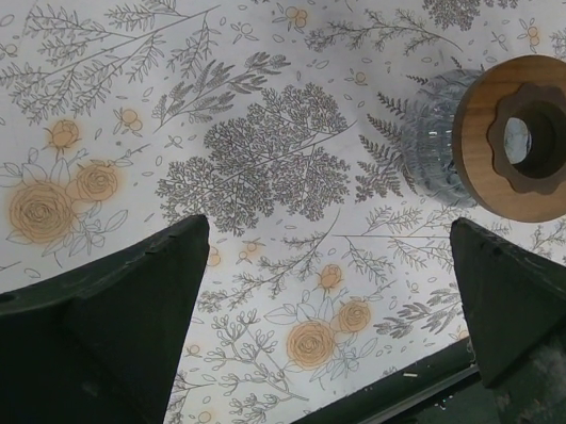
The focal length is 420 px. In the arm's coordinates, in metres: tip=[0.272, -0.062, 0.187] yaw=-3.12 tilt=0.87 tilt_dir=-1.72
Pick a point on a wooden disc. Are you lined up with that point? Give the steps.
Wooden disc: at (490, 189)
Spot straight below the gripper: (280, 194)
Offset right in the picture ≈ 0.110 m
Offset up in the picture ≈ 0.010 m
Picture right, in the arm's axes = (cos(yaw), sin(yaw)) = (cos(-3.12), sin(-3.12)) = (-1.000, -0.022)
Picture up, in the arm's axes = (-sin(yaw), cos(yaw)) = (0.022, -1.000)
Move = offset right * picture right + offset up * picture up = 0.110 * (-1.000, -0.022) + 0.010 * (0.022, -1.000) = (-0.110, -0.012) m
Goal = tip + move = (0.272, -0.062) + (-0.110, -0.012) = (0.162, -0.074) m
Distance to move = sqrt((-0.110)^2 + (-0.012)^2) = 0.111 m
Lined up (within 0.02 m)? 0.111 >= 0.02, so no
